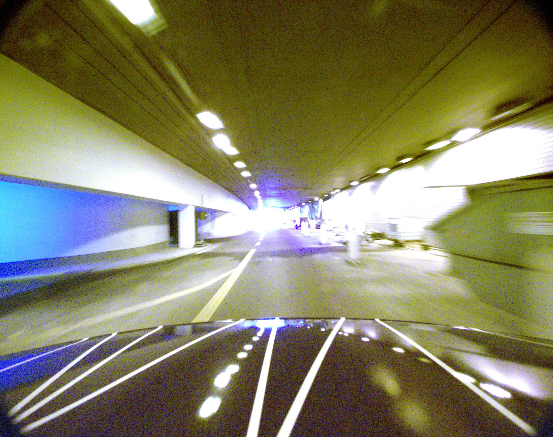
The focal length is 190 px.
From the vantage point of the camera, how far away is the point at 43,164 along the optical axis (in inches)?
152

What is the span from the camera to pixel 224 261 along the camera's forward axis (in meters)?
8.07

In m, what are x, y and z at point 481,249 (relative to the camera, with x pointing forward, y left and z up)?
(3.26, -3.43, -0.48)

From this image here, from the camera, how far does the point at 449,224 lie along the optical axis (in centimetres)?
375

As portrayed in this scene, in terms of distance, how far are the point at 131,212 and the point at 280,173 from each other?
7768 millimetres

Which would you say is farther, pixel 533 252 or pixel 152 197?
pixel 152 197

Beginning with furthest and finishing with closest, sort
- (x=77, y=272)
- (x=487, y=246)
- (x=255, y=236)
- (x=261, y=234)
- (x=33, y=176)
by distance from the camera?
(x=261, y=234) → (x=255, y=236) → (x=77, y=272) → (x=33, y=176) → (x=487, y=246)

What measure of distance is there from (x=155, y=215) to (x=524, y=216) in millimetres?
11955

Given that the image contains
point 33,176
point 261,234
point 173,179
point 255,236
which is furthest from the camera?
point 261,234

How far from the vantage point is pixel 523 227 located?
269 cm

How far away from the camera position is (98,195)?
5035mm

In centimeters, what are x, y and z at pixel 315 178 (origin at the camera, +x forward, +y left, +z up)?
(1381, -266, 296)

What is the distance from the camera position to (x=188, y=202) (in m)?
10.2

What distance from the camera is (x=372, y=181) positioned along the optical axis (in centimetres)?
1431

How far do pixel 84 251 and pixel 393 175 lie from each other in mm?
15328

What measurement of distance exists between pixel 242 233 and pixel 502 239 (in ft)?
71.6

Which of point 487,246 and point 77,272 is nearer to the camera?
point 487,246

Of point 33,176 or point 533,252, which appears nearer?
point 533,252

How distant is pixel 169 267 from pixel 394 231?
10090mm

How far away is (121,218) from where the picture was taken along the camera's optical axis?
314 inches

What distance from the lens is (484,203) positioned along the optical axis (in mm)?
3116

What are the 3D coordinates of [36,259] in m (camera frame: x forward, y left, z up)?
(6.38, 7.93, -1.27)

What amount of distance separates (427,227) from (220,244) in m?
12.1
